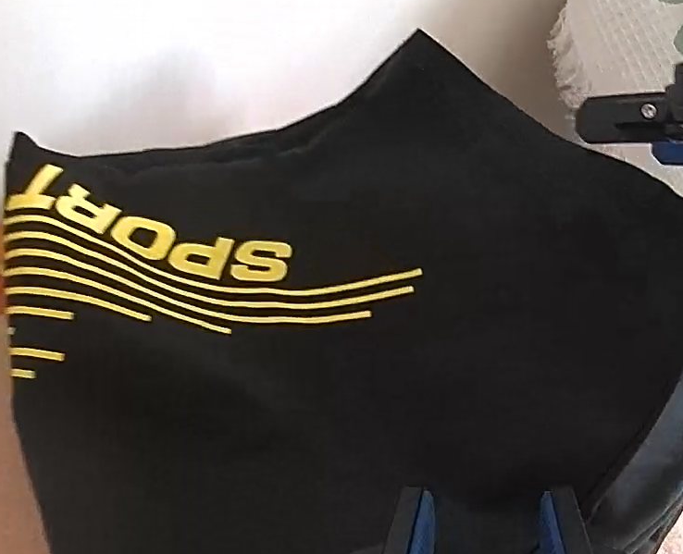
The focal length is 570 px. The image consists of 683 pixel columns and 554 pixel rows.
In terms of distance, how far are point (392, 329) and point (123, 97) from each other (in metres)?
0.221

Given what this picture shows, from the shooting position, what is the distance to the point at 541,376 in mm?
149

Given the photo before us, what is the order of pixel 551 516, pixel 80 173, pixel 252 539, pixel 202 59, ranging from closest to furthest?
pixel 551 516 < pixel 252 539 < pixel 80 173 < pixel 202 59

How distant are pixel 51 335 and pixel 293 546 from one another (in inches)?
3.81

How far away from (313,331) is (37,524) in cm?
12.1

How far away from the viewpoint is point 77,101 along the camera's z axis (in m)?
0.279

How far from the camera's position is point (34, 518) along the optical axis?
0.549 ft

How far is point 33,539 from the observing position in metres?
0.161

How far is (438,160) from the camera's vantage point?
210 millimetres

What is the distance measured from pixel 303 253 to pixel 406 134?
0.212ft

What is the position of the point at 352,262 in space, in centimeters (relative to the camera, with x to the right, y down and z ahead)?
(0.4, -0.5, 19.8)

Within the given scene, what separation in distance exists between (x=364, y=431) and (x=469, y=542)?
0.045 meters

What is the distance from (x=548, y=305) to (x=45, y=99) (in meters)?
0.269

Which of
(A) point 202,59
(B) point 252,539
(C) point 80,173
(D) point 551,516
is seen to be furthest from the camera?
(A) point 202,59

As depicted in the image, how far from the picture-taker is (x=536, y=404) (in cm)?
14.4

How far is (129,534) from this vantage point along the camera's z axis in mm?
124

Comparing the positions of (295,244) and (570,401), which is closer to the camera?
(570,401)

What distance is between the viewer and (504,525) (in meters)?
0.123

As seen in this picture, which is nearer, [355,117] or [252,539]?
[252,539]

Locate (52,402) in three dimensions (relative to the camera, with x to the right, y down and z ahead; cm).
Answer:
(-8.6, 3.2, 14.8)

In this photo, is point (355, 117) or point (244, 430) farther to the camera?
point (355, 117)

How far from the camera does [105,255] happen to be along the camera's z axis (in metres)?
0.183

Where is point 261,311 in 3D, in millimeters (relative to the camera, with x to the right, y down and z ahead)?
(-27, 11, 189)
